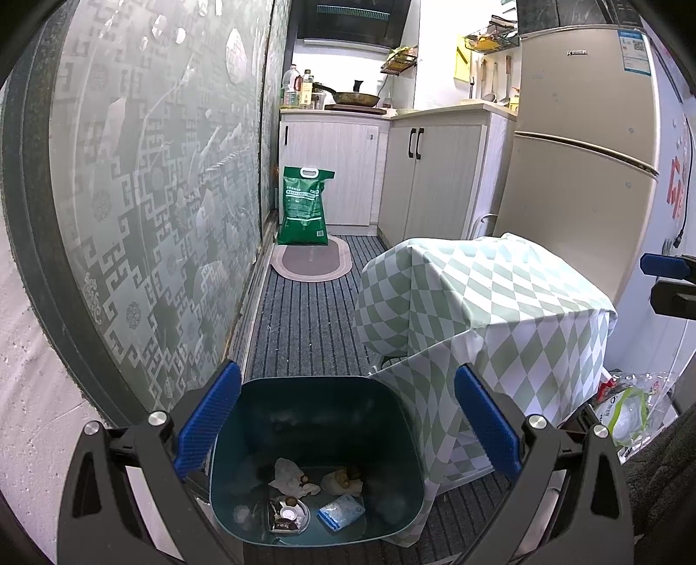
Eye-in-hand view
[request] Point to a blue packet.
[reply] (341, 513)
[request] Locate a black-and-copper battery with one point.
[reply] not in the image
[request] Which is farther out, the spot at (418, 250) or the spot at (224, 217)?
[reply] the spot at (224, 217)
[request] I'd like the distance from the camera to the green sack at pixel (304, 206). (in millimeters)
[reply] roughly 1328 mm
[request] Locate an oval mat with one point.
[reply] (310, 260)
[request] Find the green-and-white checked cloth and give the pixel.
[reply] (500, 304)
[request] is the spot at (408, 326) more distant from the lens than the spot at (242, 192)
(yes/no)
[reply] no
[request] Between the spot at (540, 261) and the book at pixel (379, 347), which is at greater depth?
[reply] no book in view
